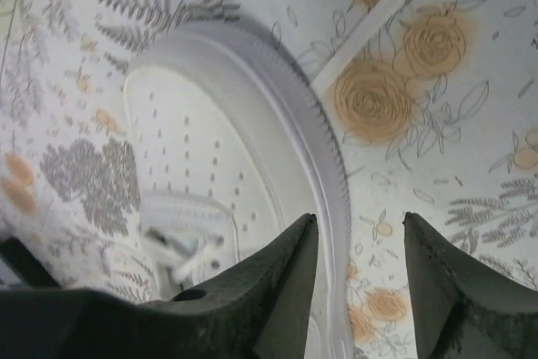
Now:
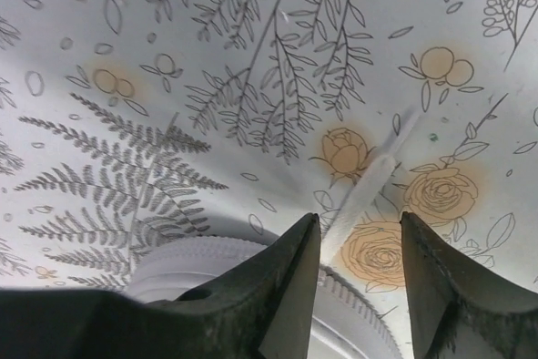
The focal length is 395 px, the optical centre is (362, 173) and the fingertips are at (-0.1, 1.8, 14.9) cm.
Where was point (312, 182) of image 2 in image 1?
[335, 2]
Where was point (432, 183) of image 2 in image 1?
[431, 29]
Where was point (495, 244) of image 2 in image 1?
[465, 115]
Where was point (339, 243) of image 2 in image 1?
[335, 75]
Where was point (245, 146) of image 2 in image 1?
out of view
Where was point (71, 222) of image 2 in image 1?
out of view
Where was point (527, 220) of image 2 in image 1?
[498, 94]
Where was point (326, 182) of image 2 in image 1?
[346, 4]
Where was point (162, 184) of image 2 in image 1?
out of view
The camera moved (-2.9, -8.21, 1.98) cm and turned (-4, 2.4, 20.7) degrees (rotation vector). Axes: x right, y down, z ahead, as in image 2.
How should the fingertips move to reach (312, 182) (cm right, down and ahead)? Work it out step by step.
In image 1: (335, 2)
Lens distortion: small
Without the rotation = (335, 2) rotated by (4, -2.4, -20.7) degrees = (251, -8)
Shift in y = -8 - 182 = -190 px
Pixels from centre = -8 - 173 = -181 px
Depth = (focal length · move down - pixels from centre · move ahead) / shift = (395 · (-8.21) - (-181) · 1.98) / (-190) = (-3242.95 - (-358.38)) / (-190) = -2884.57 / (-190) = 15.2 cm
Right of the camera = (x - centre x) · depth / focal length = (312 - 362) · 15.2 / 395 = -1.9 cm
Down from the camera = (y - centre y) · depth / focal length = (182 - 173) · 15.2 / 395 = 0.3 cm
From the fingertips = (right, down, depth) - fingertips = (-1.9, 0.3, 15.2) - (-0.1, 1.8, 14.9) = (-1.8, -1.5, 0.3) cm
Would closing now pinch that exact spot? maybe
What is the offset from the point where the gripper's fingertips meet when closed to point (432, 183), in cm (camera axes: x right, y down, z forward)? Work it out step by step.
In image 1: (431, 29)
Lens distortion: small
Without the rotation = (431, 29) rotated by (4, -2.4, -20.7) degrees = (355, -15)
Shift in y = -15 - 183 = -198 px
Pixels from centre = -15 - 173 = -188 px
Depth = (focal length · move down - pixels from centre · move ahead) / shift = (395 · (-8.21) - (-188) · 1.98) / (-198) = (-3242.95 - (-372.24)) / (-198) = -2870.71 / (-198) = 14.5 cm
Right of the camera = (x - centre x) · depth / focal length = (432 - 362) · 14.5 / 395 = 2.6 cm
Down from the camera = (y - centre y) · depth / focal length = (183 - 173) · 14.5 / 395 = 0.4 cm
From the fingertips = (right, down, depth) - fingertips = (2.6, 0.4, 14.5) - (-0.1, 1.8, 14.9) = (2.7, -1.4, -0.4) cm
Would closing now pinch that exact spot? maybe
